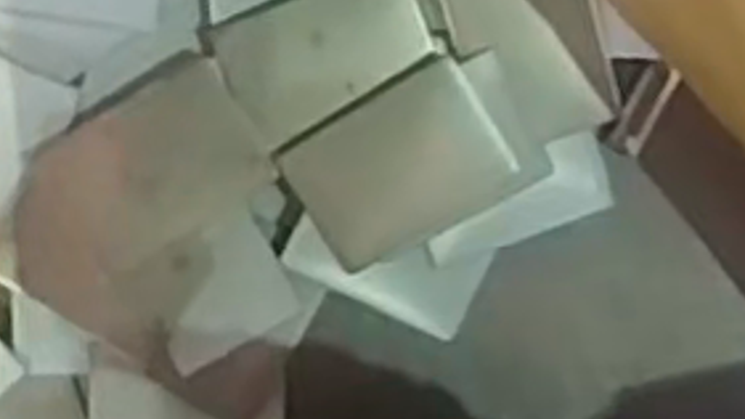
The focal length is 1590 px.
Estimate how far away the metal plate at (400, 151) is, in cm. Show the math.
Edges: (309, 219), (489, 110)
True size ≈ 5.0 cm
Size in the image = √((489 − 309)² + (219 − 110)²) = 210 px
Distance = focal length × true size ÷ size in the image = 1590 × 5.0 ÷ 210 = 37.9 cm
